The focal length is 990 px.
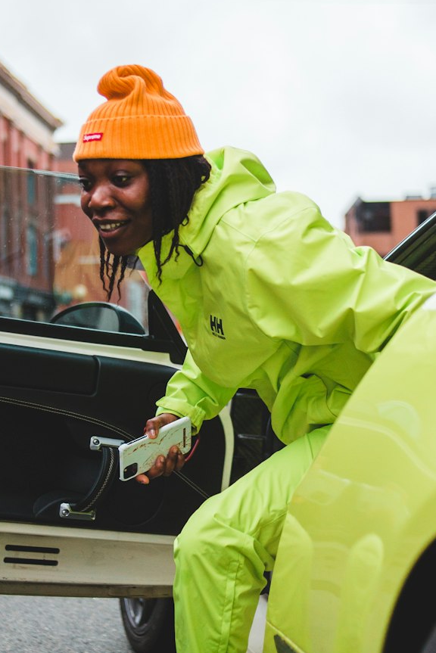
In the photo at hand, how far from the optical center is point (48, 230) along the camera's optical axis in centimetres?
334

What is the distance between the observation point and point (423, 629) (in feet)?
4.64

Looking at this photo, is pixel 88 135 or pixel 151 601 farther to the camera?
pixel 151 601

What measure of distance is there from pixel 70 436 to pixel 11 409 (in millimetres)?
201

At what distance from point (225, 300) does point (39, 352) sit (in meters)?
0.85

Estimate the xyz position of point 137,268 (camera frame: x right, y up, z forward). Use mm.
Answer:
(-253, 183, 3083)

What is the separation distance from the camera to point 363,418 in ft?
5.20

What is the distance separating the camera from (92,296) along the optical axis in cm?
331

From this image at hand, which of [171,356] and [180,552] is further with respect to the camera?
[171,356]

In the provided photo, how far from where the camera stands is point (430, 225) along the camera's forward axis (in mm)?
2437

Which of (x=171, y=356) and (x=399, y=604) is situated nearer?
(x=399, y=604)

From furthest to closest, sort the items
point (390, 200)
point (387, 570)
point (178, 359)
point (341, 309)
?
point (390, 200) → point (178, 359) → point (341, 309) → point (387, 570)

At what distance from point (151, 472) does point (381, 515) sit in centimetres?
118

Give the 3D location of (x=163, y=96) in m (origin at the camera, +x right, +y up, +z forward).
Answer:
(-0.13, 0.56, 2.38)

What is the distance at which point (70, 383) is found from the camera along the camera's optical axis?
9.39 ft

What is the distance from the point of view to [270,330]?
2077 millimetres

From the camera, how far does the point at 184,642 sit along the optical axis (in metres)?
2.22

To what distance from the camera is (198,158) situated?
2374 millimetres

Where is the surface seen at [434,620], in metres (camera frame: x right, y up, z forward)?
(0.30, -0.41, 1.40)

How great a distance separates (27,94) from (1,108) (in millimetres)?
2184

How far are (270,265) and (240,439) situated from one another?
128 centimetres

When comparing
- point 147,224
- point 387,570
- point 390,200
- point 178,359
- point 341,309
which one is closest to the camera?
point 387,570

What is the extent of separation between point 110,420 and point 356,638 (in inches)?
59.9
